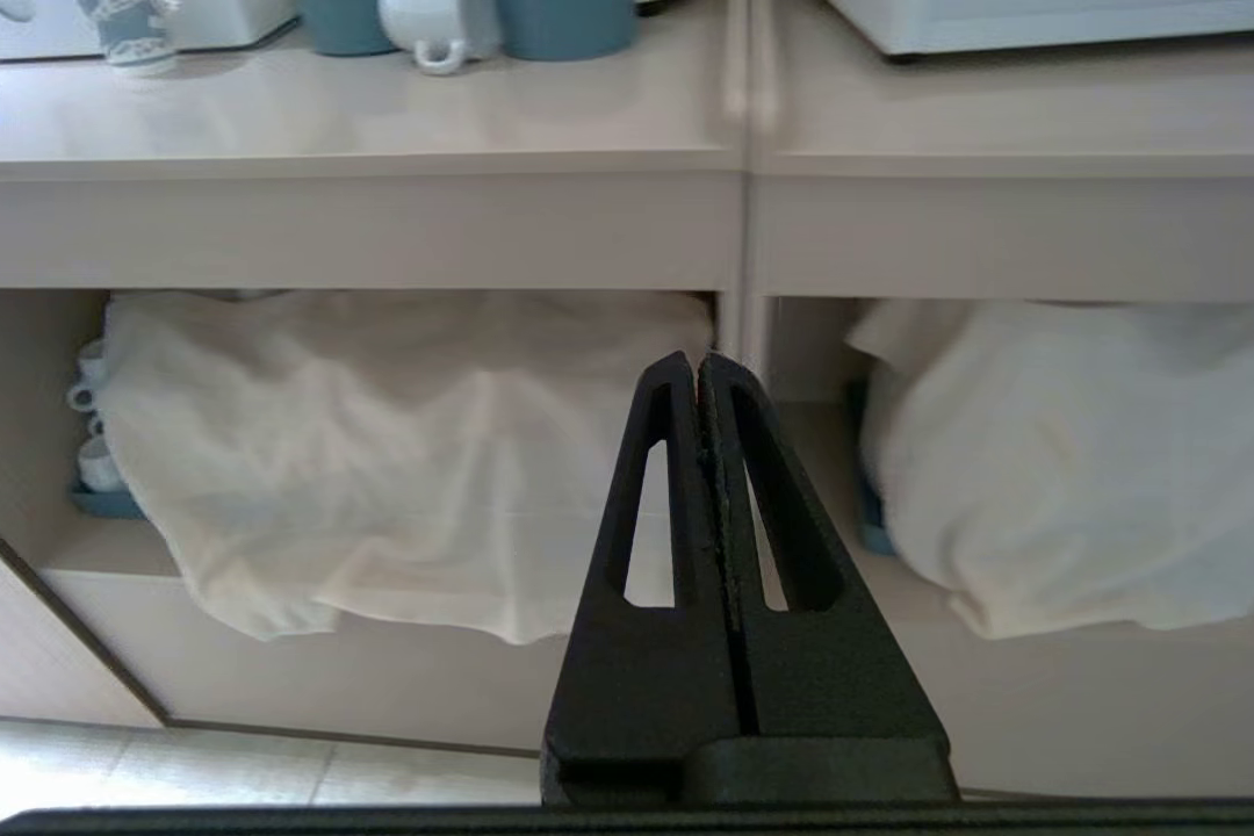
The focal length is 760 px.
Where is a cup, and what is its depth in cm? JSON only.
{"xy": [101, 477], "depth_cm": 90.9}
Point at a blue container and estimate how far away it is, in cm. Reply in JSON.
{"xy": [545, 36], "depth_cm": 60.2}
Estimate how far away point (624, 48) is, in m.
0.625
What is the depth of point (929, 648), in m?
0.780
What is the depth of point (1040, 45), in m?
0.560
